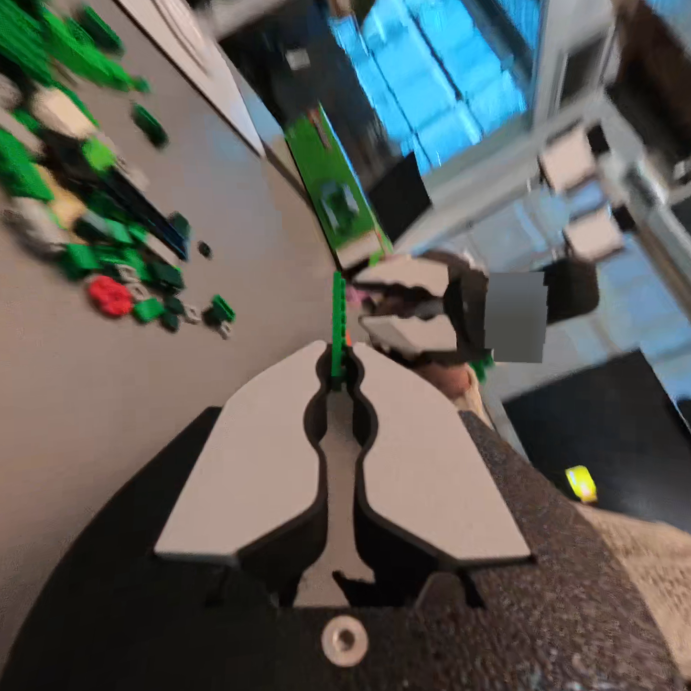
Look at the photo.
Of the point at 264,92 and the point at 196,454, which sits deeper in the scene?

It's the point at 264,92.

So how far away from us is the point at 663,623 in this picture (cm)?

Somewhere near 25.7cm.

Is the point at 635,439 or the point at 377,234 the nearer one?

The point at 377,234 is nearer the lens.

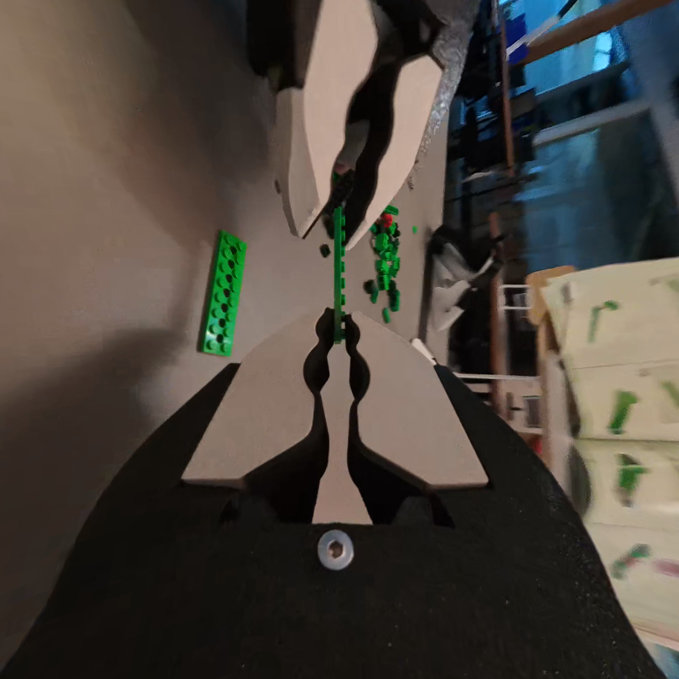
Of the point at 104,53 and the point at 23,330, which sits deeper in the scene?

It's the point at 104,53.

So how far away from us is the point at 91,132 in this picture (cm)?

Somewhere near 11.4cm.

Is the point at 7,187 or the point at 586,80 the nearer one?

The point at 7,187 is nearer the lens.

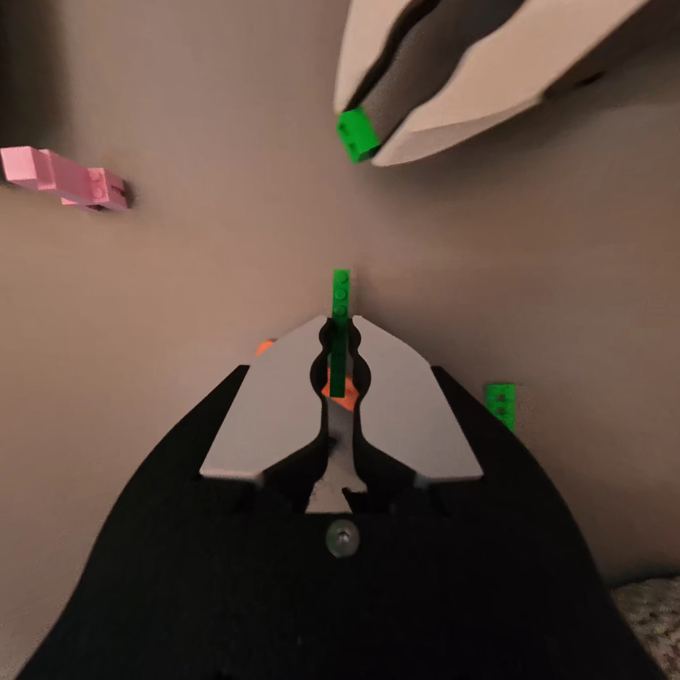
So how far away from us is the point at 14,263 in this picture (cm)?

Somewhere near 16.3cm.

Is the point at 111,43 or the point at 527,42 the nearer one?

The point at 527,42 is nearer the lens.

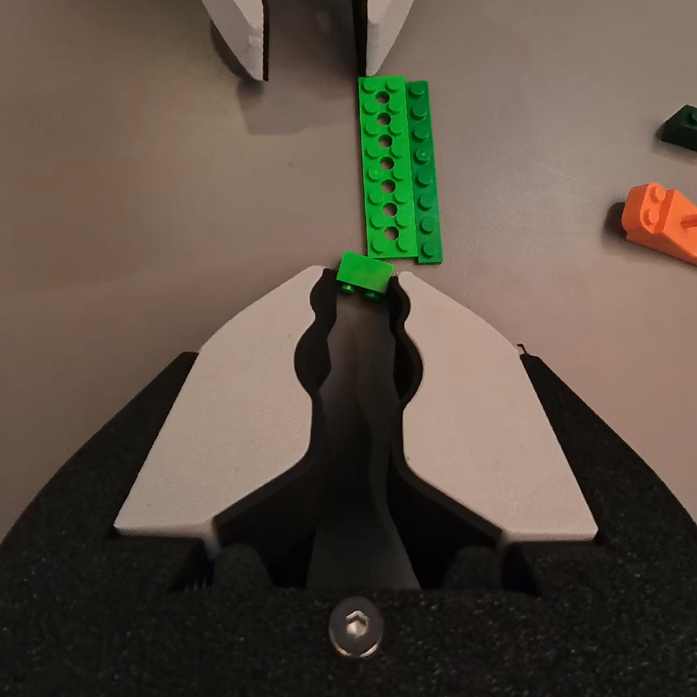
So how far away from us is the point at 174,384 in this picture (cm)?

Somewhere near 8.8cm.

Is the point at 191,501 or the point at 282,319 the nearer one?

The point at 191,501 is nearer the lens.

